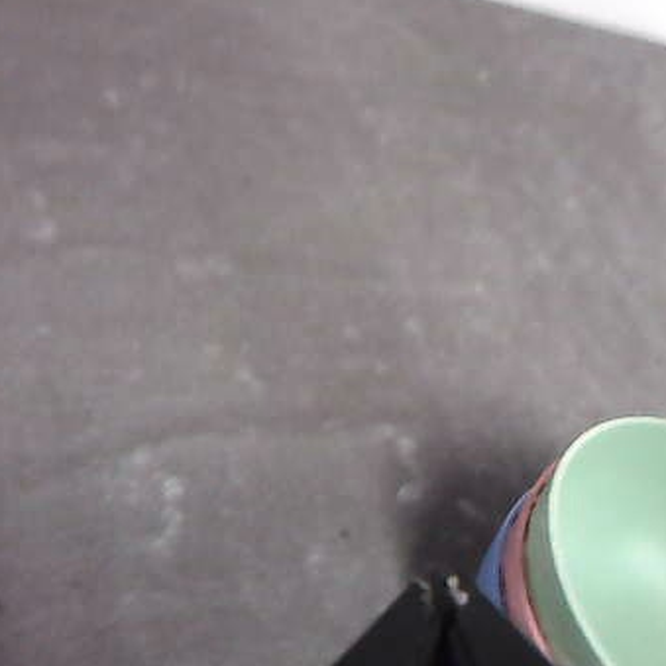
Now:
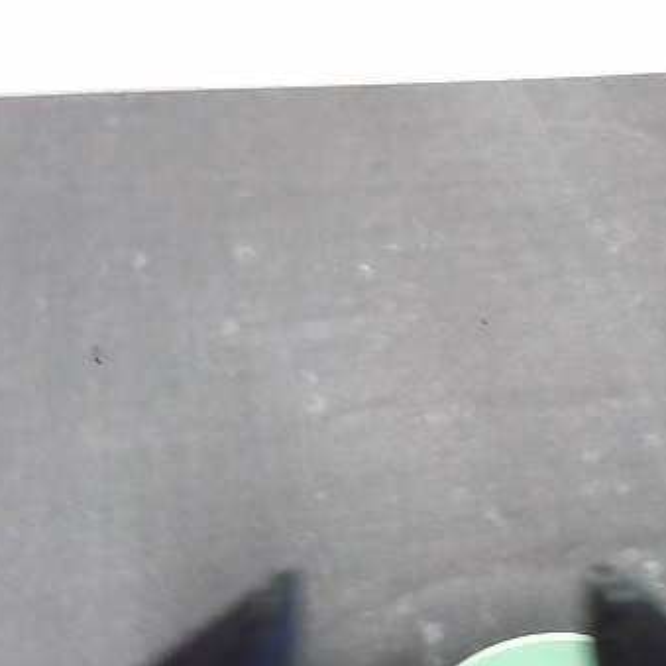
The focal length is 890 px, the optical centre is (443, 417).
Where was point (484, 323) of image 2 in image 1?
[245, 182]
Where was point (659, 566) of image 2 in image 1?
[411, 443]
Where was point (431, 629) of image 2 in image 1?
[171, 483]
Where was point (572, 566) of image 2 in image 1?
[328, 436]
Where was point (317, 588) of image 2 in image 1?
[33, 429]
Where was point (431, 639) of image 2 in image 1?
[170, 493]
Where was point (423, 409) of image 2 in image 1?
[173, 257]
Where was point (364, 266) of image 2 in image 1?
[110, 93]
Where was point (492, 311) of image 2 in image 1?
[254, 172]
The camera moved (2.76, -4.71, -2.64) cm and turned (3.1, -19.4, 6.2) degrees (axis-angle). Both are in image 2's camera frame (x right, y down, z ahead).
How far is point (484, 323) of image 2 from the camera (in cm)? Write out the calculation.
Same point in image 1: (245, 182)
Lens distortion: small
Without the rotation = (245, 182) rotated by (-3.1, 19.4, -6.2) degrees = (529, 243)
Shift in y = 243 - 323 = -80 px
Pixels from centre = 243 - 417 = -174 px
Depth = (focal length · move down - pixels from centre · move ahead) / shift = (890 · (-4.71) - (-174) · (-2.64)) / (-80) = (-4191.9 - 459.36) / (-80) = -4651.26 / (-80) = 58.1 cm
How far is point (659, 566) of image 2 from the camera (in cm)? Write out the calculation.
Same point in image 1: (411, 443)
Lens distortion: small
Without the rotation = (411, 443) rotated by (-3.1, 19.4, -6.2) degrees = (727, 481)
Shift in y = 481 - 566 = -85 px
Pixels from centre = 481 - 417 = 64 px
Depth = (focal length · move down - pixels from centre · move ahead) / shift = (890 · (-4.71) - 64 · (-2.64)) / (-85) = (-4191.9 - (-168.96)) / (-85) = -4022.94 / (-85) = 47.3 cm
